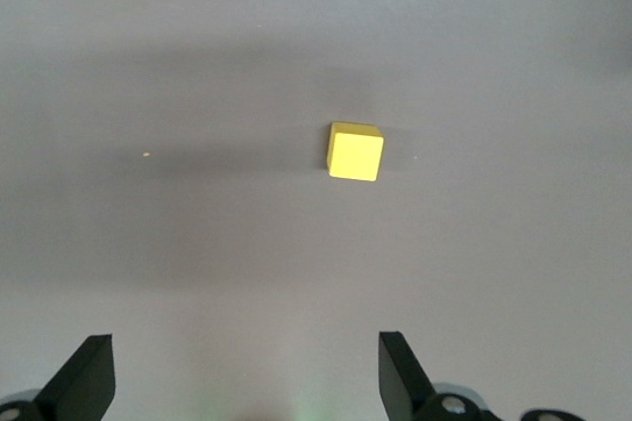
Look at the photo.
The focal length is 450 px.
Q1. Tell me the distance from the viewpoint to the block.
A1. 47.7 centimetres.

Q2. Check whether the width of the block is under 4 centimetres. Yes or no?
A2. no

